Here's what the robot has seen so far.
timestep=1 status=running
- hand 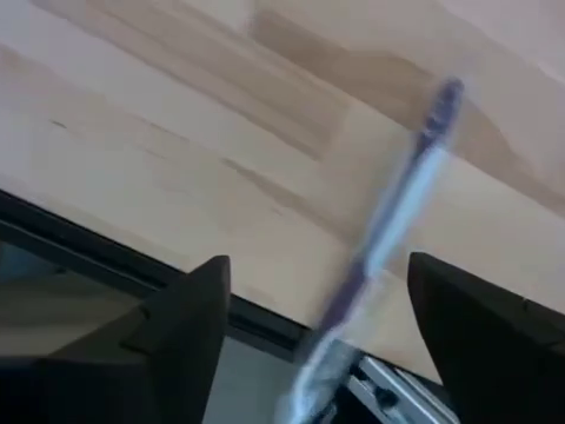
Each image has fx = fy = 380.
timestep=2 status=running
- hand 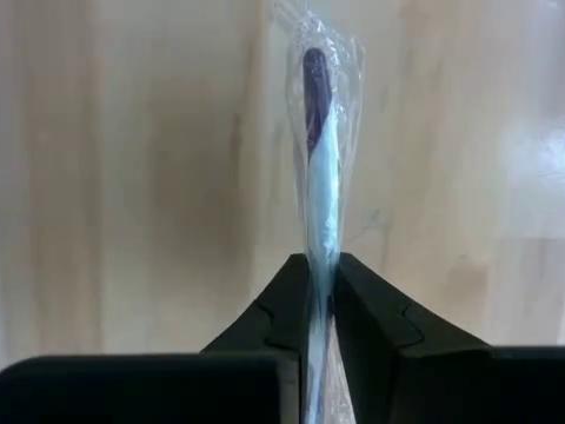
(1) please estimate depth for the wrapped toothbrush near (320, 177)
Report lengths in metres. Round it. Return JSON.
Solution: {"answer_m": 0.12}
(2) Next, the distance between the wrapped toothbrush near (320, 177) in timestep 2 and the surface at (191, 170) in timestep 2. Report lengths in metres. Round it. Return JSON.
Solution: {"answer_m": 0.04}
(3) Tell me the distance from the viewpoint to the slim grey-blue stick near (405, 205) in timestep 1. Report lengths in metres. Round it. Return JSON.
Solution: {"answer_m": 0.15}
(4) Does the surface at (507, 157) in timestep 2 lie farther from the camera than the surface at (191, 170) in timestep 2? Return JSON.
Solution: {"answer": true}
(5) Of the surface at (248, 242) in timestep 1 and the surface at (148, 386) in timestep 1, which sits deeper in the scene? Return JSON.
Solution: {"answer": "surface at (248, 242) in timestep 1"}
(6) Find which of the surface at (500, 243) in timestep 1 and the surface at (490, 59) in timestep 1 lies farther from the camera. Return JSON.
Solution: {"answer": "surface at (500, 243) in timestep 1"}
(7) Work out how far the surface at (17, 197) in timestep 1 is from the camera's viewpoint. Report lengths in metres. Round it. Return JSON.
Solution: {"answer_m": 0.16}
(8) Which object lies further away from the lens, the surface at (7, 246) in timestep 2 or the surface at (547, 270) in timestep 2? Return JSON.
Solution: {"answer": "surface at (547, 270) in timestep 2"}
